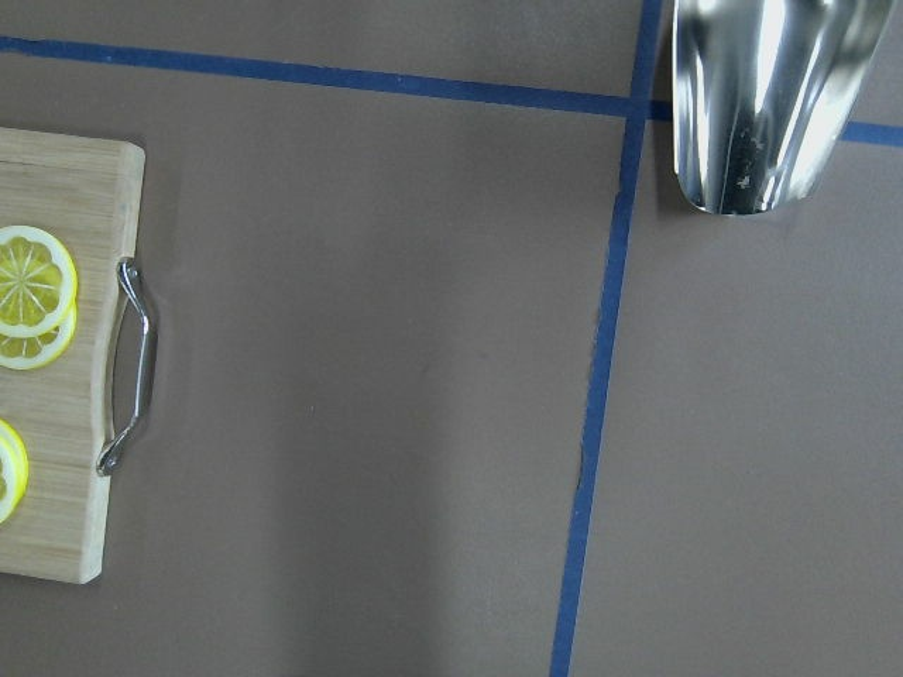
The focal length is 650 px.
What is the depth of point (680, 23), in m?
0.327
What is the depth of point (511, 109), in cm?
35.6
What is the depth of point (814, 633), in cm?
35.9
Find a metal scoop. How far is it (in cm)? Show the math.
Pixel: (741, 105)
Edges: (675, 107), (851, 107)
Apparent size = 851 - 675 = 176 px
Real size ≈ 8.8 cm
Distance = focal length · real size / apparent size = 650 · 8.8 / 176 = 32.5 cm
